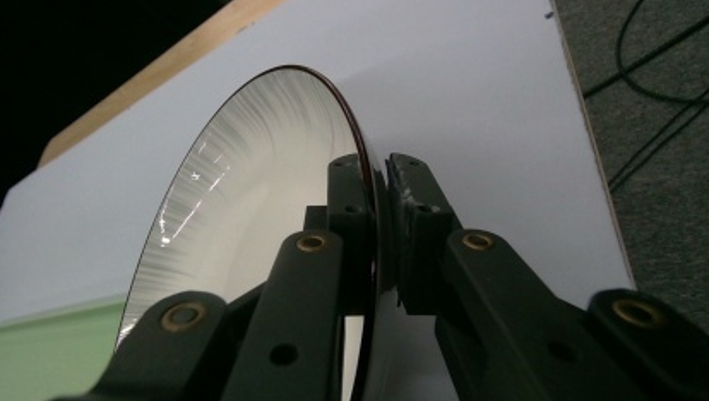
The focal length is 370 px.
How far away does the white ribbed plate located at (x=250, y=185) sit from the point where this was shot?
approx. 19.2 centimetres
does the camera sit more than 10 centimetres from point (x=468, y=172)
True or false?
true
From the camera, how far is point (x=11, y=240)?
approx. 50.7 centimetres
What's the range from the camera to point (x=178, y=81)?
approx. 35.1 centimetres
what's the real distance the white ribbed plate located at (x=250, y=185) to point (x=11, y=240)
approx. 52.8 centimetres
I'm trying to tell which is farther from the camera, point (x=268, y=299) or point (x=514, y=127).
point (x=514, y=127)
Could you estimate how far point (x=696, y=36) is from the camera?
approx. 72.6 centimetres
